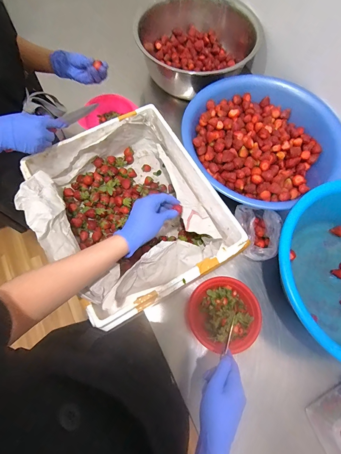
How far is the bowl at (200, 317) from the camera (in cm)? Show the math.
Opposite edges: (220, 276), (220, 354)
Physical size ≈ 18.1 cm
Apparent size = 354 - 276 = 78 px
Focal length ≈ 250 px
Depth = focal length · physical size / apparent size = 250 · 18.1 / 78 = 58.0 cm
